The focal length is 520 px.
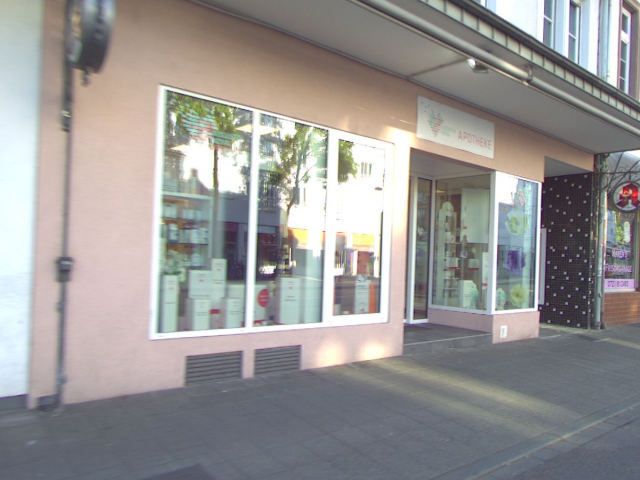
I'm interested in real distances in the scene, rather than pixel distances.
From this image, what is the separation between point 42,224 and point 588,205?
405 inches

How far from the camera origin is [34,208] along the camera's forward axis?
407 centimetres

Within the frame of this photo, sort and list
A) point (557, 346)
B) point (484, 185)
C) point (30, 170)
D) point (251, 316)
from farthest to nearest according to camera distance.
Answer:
point (484, 185)
point (557, 346)
point (251, 316)
point (30, 170)

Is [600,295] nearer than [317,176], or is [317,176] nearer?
[317,176]

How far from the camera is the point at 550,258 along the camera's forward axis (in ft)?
37.5

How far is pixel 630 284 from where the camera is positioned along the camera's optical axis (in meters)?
12.3

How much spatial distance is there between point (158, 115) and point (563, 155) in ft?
26.0

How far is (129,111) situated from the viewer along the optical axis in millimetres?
4542

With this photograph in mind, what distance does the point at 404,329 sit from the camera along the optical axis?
7980 millimetres

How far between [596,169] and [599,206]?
75 centimetres

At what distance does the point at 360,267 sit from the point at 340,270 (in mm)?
611

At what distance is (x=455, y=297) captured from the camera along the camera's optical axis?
9467mm

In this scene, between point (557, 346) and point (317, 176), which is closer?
point (317, 176)

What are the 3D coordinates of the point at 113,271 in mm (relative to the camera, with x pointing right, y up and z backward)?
(-1774, -258, -4454)

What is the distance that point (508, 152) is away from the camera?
28.0 feet

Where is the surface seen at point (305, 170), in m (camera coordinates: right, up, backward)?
(-0.17, 0.78, -6.08)

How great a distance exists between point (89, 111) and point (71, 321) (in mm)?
1678

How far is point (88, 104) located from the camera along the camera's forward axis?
4.34 metres

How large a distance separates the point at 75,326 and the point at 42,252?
2.08ft

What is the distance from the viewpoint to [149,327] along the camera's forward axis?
4.63 metres

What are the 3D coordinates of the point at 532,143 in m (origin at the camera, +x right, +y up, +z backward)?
(3.67, 1.60, -9.04)

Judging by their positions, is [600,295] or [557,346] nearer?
[557,346]

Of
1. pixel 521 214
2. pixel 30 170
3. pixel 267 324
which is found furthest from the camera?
pixel 521 214
